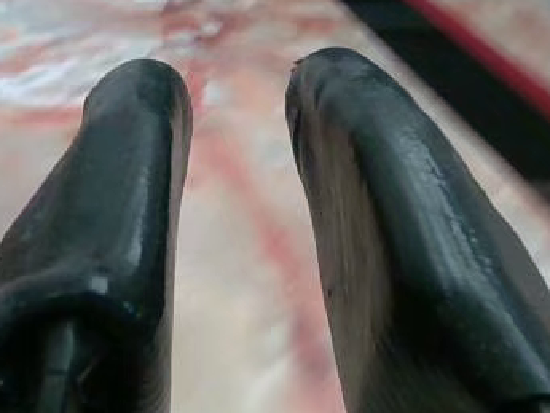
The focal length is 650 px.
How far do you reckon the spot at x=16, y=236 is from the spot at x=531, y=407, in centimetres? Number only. 5.7
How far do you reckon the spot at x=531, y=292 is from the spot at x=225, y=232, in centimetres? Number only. 24.8
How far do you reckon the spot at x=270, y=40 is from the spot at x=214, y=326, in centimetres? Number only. 34.7
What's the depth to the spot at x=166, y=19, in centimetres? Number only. 58.0
